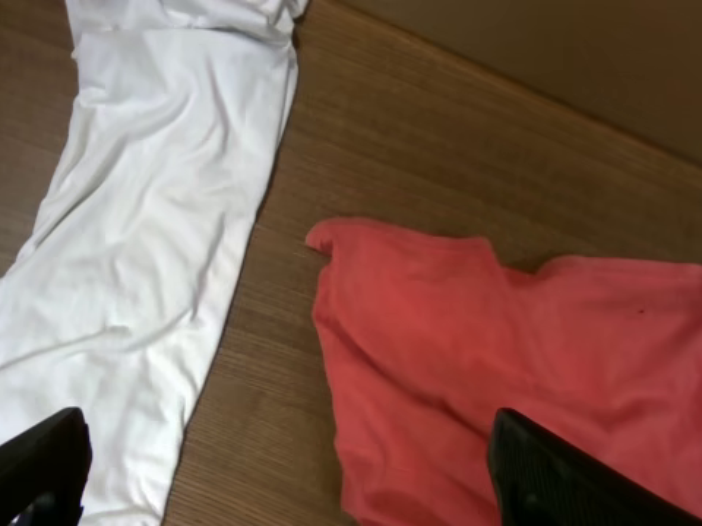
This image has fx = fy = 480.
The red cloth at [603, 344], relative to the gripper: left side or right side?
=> right
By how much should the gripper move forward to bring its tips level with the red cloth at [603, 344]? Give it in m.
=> approx. 0.198 m
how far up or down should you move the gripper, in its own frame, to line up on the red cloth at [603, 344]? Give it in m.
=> 0.121 m down
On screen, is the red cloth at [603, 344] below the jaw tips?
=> no
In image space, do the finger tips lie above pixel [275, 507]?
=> yes
